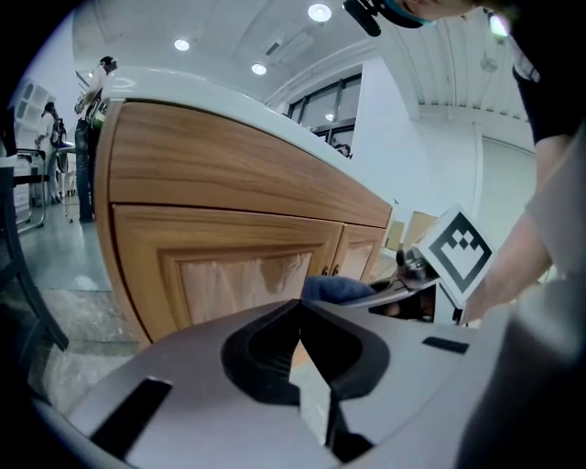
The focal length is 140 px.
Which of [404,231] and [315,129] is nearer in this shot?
[404,231]

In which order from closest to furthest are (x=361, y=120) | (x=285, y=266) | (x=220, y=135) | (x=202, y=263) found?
1. (x=220, y=135)
2. (x=202, y=263)
3. (x=285, y=266)
4. (x=361, y=120)

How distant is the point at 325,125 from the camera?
3288mm

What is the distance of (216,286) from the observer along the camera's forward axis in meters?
0.128

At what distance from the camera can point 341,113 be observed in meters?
2.930

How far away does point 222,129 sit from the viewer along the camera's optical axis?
0.270ft

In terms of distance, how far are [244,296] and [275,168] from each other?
14.6 cm

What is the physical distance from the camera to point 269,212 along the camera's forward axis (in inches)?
5.23

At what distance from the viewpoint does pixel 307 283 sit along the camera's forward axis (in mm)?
150

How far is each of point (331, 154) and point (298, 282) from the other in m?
0.189

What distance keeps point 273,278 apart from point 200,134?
16.7 cm

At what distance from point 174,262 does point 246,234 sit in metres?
0.068

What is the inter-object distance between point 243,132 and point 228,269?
12.7cm

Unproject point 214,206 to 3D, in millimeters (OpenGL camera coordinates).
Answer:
(-64, 22, -100)

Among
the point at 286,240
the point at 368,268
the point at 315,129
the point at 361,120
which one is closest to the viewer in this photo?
the point at 286,240

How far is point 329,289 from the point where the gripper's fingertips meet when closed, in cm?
4.8

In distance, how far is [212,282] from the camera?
12.4 centimetres

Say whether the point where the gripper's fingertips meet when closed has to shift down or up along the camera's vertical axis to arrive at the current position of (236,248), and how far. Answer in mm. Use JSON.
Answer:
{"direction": "up", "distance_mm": 40}

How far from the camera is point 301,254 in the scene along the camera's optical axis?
0.188 metres

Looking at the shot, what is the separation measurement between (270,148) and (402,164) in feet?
9.065

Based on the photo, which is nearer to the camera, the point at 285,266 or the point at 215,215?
the point at 215,215

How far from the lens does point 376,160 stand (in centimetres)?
217.8

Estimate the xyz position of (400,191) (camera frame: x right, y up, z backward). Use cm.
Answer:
(175.6, 70.4, -192.3)

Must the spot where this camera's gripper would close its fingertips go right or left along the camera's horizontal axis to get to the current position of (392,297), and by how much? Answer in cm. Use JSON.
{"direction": "right", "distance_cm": 8.0}

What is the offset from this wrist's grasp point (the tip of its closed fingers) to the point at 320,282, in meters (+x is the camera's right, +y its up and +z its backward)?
(0.021, 0.000, -0.038)

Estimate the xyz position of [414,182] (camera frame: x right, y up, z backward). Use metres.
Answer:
(1.922, 0.830, -1.745)

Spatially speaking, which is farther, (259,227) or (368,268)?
(368,268)
